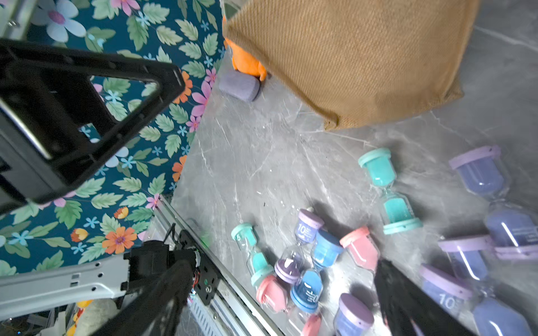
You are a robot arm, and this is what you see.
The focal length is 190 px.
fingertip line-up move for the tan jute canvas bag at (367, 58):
right by 9 centimeters, then up by 9 centimeters
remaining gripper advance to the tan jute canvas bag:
15 centimeters
